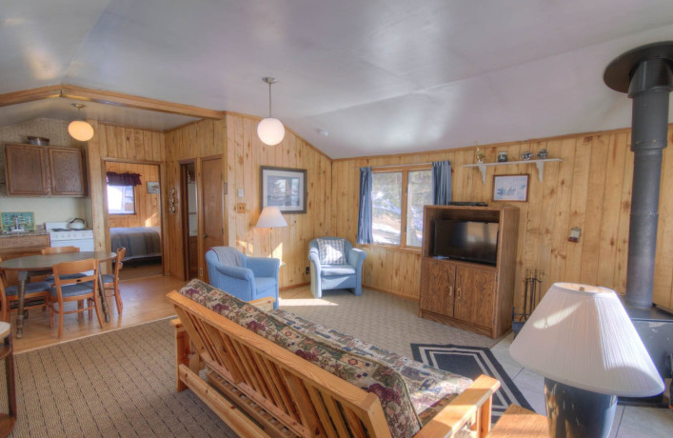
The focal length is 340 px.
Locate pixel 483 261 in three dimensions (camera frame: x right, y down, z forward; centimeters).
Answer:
(167, 49, 377)

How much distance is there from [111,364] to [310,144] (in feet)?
12.9

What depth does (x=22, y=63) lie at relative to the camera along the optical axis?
8.47ft

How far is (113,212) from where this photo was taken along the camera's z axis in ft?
26.1

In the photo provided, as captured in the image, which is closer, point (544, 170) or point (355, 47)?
point (355, 47)

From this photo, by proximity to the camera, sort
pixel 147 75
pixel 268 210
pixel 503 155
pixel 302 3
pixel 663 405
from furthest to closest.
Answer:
1. pixel 268 210
2. pixel 503 155
3. pixel 147 75
4. pixel 663 405
5. pixel 302 3

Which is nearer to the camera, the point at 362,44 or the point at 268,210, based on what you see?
the point at 362,44

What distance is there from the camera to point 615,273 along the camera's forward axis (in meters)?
3.16

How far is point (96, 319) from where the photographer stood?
400 cm

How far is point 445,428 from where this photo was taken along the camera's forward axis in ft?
4.23

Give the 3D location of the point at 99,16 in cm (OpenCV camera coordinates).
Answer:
(-150, -128, 220)

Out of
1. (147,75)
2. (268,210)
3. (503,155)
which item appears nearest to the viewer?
(147,75)

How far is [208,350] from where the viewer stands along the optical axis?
86.4 inches

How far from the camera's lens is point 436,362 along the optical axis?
3.02 metres

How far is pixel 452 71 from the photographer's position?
285 centimetres

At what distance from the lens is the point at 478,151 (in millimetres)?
3979

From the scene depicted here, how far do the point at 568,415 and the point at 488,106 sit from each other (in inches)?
117

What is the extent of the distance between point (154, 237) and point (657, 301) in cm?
768

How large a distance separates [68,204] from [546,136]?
6858 mm

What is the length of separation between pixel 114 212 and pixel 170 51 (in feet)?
21.8

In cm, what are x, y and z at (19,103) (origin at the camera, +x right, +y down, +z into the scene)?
(-327, -119, 357)

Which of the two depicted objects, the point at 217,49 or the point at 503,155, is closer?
the point at 217,49

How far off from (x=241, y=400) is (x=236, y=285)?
1.85 meters
